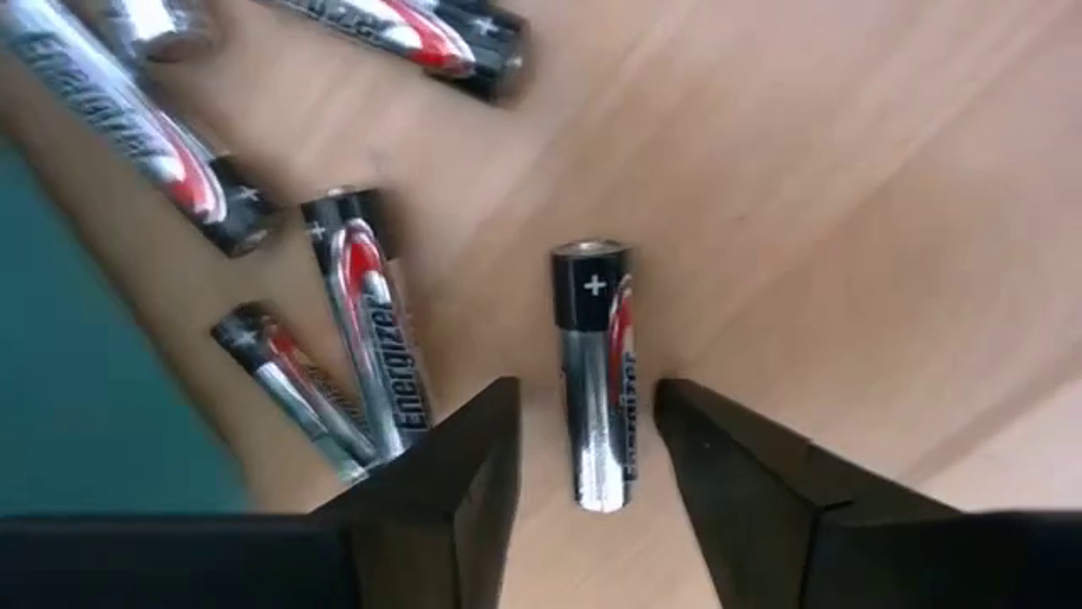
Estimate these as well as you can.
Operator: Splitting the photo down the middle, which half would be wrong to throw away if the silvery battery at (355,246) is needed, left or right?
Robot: left
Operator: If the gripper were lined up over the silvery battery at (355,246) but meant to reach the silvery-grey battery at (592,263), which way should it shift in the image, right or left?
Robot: right
